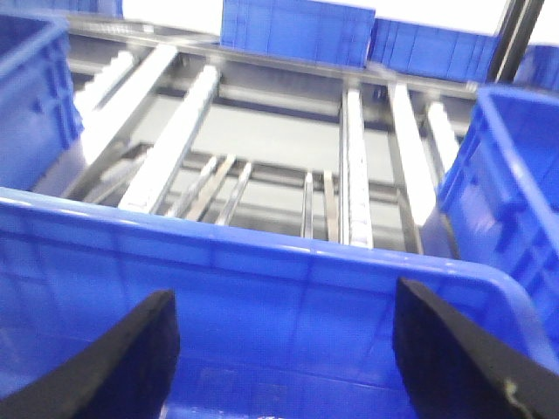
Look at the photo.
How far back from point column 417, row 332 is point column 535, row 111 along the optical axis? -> approximately 45.8 centimetres
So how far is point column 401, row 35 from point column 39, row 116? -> approximately 132.2 centimetres
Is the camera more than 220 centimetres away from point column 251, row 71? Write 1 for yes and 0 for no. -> 0
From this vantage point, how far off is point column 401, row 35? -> approximately 152.1 centimetres
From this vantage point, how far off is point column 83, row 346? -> approximately 39.0 centimetres
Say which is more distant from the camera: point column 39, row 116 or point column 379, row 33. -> point column 379, row 33
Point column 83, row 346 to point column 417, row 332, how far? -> approximately 37.1 centimetres
